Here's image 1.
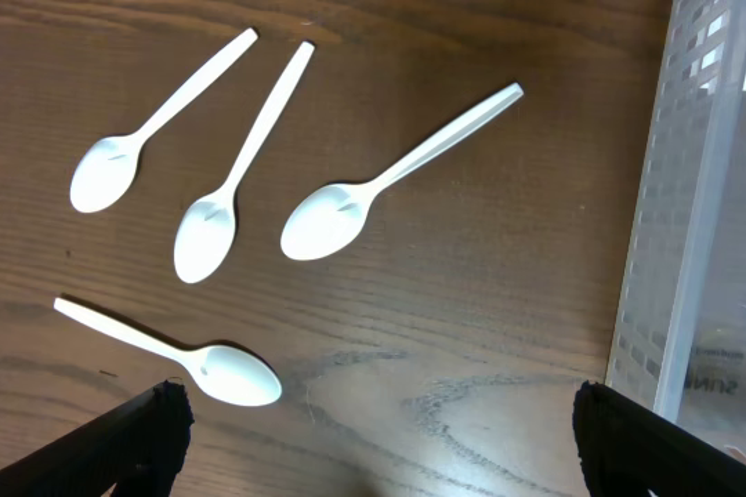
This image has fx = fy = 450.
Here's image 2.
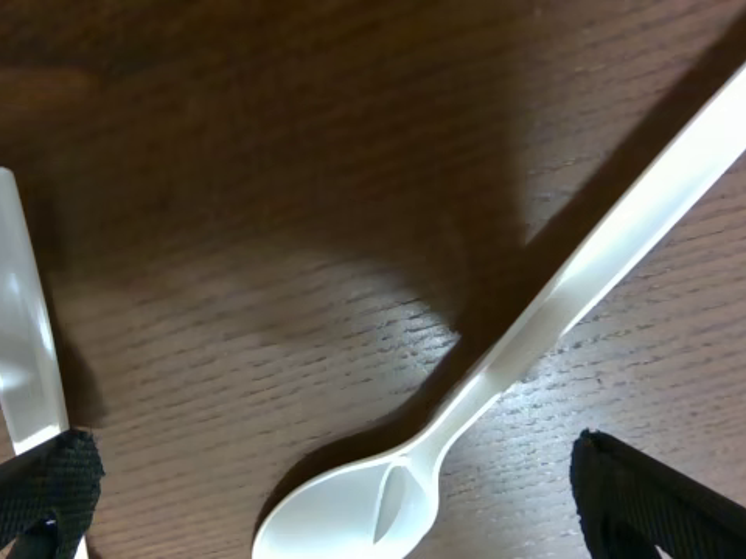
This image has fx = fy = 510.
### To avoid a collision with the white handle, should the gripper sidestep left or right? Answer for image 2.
left

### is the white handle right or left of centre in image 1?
left

